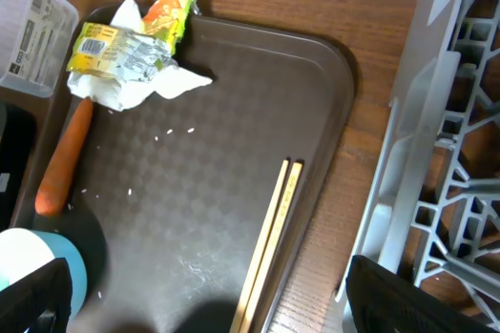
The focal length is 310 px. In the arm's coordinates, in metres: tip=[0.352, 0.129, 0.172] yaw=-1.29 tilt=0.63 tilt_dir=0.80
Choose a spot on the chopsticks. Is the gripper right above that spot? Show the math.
Chopsticks: pixel (268, 242)
Spot straight below the gripper: (285, 232)
Offset right in the picture ≈ -0.015 m
Offset up in the picture ≈ -0.009 m
Picture right, in the arm's axes = (cos(yaw), sin(yaw)) = (cos(-1.29), sin(-1.29)) = (0.277, -0.961)
Picture up, in the arm's axes = (-sin(yaw), cos(yaw)) = (0.961, 0.277)
Move = offset right × picture right + offset up × picture up = -0.015 × (0.277, -0.961) + (-0.009) × (0.961, 0.277) = (-0.013, 0.012) m
Target = tip + move = (0.352, 0.129) + (-0.013, 0.012) = (0.339, 0.141) m
Length of the move = √((-0.013)² + 0.012²) = 0.018 m
Lined up (within 0.02 m)? 0.018 < 0.02, so yes
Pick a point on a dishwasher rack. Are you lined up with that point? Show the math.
Dishwasher rack: pixel (445, 219)
Spot straight below the gripper: (285, 232)
Offset right in the picture ≈ 0.112 m
Offset up in the picture ≈ 0.012 m
Picture right, in the arm's axes = (cos(yaw), sin(yaw)) = (cos(-1.29), sin(-1.29)) = (0.277, -0.961)
Picture up, in the arm's axes = (-sin(yaw), cos(yaw)) = (0.961, 0.277)
Move = offset right × picture right + offset up × picture up = 0.112 × (0.277, -0.961) + 0.012 × (0.961, 0.277) = (0.043, -0.104) m
Target = tip + move = (0.352, 0.129) + (0.043, -0.104) = (0.395, 0.025) m
Length of the move = √(0.043² + (-0.104)²) = 0.113 m
Lined up (within 0.02 m)? 0.113 ≥ 0.02, so no
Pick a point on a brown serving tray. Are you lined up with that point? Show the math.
Brown serving tray: pixel (225, 124)
Spot straight below the gripper: (285, 232)
Offset right in the picture ≈ -0.053 m
Offset up in the picture ≈ 0.097 m
Picture right, in the arm's axes = (cos(yaw), sin(yaw)) = (cos(-1.29), sin(-1.29)) = (0.277, -0.961)
Picture up, in the arm's axes = (-sin(yaw), cos(yaw)) = (0.961, 0.277)
Move = offset right × picture right + offset up × picture up = -0.053 × (0.277, -0.961) + 0.097 × (0.961, 0.277) = (0.079, 0.078) m
Target = tip + move = (0.352, 0.129) + (0.079, 0.078) = (0.431, 0.207) m
Length of the move = √(0.079² + 0.078²) = 0.111 m
Lined up (within 0.02 m)? 0.111 ≥ 0.02, so no
